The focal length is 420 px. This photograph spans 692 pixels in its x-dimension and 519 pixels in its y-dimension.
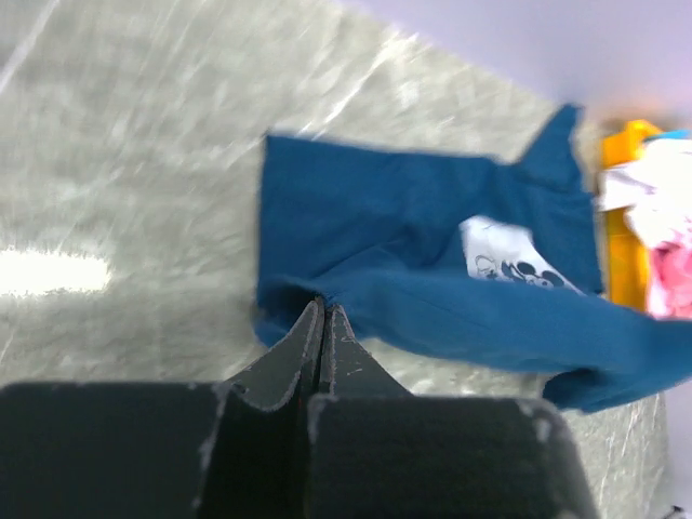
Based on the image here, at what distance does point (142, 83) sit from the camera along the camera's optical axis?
317 millimetres

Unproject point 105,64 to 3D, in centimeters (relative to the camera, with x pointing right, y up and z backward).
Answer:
(-17.3, 14.4, -30.4)

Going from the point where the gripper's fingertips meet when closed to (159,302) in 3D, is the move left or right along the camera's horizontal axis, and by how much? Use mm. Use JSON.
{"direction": "left", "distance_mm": 131}

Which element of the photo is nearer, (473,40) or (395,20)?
(395,20)

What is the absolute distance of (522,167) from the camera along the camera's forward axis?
22.76 inches

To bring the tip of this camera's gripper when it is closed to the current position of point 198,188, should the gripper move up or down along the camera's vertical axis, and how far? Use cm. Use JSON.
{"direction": "up", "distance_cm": 7.6}

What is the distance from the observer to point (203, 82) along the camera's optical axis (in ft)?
1.128

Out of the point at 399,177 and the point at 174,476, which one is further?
the point at 399,177

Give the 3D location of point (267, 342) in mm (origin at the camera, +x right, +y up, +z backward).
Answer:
(-63, -66, -349)

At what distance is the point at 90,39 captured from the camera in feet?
0.982

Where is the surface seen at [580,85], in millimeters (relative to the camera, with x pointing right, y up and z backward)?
(341, 255, -605)

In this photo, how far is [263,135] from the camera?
14.59 inches

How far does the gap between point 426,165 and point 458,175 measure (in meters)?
0.050

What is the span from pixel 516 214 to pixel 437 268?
17.0 centimetres

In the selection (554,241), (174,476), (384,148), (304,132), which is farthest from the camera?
(554,241)

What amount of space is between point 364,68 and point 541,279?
0.327m

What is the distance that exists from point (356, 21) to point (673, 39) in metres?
0.388

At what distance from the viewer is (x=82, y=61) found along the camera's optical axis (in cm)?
29.5

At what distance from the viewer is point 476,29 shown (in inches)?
18.94

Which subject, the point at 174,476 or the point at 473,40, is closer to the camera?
the point at 174,476

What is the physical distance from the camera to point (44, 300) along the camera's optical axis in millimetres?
274

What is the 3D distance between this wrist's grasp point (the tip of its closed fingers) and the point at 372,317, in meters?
0.196

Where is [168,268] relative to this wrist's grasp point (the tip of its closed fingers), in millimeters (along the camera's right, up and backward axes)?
(-127, 13, -169)

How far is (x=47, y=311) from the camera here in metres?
0.274

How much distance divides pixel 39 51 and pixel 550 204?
60.3cm

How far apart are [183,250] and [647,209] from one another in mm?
690

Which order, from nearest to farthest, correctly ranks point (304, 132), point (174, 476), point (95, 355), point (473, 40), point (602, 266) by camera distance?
point (174, 476) < point (95, 355) < point (304, 132) < point (473, 40) < point (602, 266)
